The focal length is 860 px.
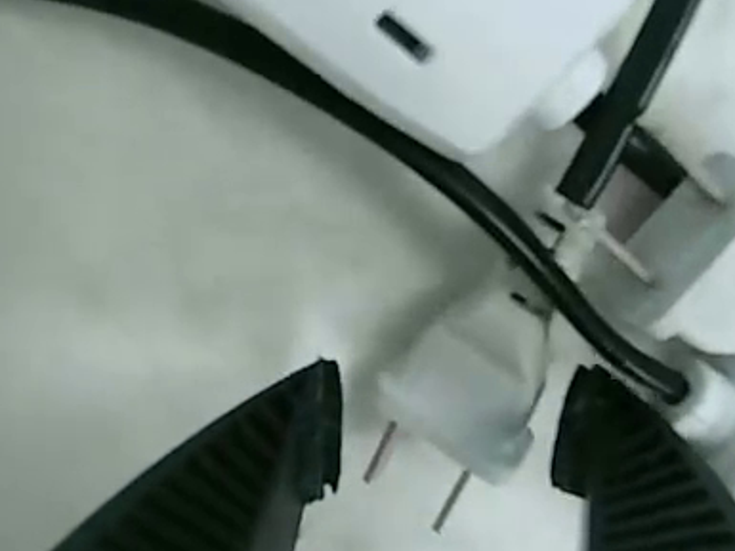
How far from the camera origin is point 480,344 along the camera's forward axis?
0.416 ft

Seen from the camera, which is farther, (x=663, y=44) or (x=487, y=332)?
(x=487, y=332)

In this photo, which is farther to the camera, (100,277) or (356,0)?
(100,277)

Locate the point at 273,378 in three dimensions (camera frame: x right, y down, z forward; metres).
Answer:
(-0.015, 0.017, 0.139)

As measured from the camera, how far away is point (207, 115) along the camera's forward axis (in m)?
0.119

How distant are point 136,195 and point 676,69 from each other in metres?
0.076

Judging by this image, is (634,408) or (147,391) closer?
(634,408)

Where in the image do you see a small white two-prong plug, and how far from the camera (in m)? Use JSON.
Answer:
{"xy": [470, 399], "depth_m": 0.127}

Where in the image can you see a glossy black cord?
[155, 12]

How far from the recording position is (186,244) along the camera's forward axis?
5.04 inches

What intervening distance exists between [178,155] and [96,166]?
0.012 meters

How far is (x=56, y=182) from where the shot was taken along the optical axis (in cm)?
12.4

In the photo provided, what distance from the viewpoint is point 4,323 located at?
136 mm

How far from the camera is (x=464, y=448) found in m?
0.127

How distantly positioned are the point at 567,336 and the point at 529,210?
23mm

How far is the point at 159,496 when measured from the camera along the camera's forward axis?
0.101 m

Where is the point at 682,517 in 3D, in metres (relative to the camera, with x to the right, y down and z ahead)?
(0.035, 0.027, 0.096)

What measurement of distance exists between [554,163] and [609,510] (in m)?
0.047

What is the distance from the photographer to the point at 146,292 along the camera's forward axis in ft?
0.433
